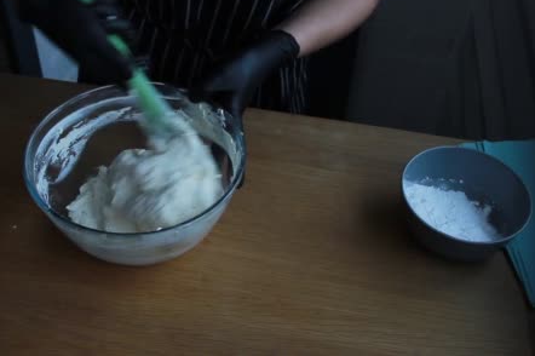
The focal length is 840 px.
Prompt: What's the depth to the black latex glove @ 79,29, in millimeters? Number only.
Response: 951

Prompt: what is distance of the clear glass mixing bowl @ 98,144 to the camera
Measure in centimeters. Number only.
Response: 100.5

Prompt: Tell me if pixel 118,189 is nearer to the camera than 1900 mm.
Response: yes

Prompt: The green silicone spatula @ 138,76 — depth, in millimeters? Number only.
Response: 929

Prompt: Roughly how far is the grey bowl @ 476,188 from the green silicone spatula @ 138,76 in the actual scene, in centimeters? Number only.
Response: 40.8

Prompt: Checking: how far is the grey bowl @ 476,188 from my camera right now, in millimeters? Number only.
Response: 972

